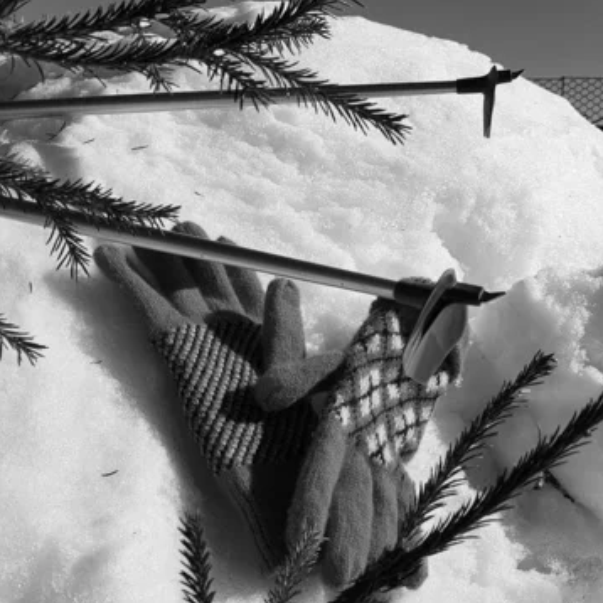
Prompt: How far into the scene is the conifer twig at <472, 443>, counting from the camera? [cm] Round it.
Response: 48 cm

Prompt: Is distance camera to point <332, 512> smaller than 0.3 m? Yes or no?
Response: No

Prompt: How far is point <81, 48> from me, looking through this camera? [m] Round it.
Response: 0.45 m

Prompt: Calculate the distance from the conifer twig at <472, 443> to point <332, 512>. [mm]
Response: 232 mm

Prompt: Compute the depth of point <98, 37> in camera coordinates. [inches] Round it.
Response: 18 in

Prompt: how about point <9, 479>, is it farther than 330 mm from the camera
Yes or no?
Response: Yes

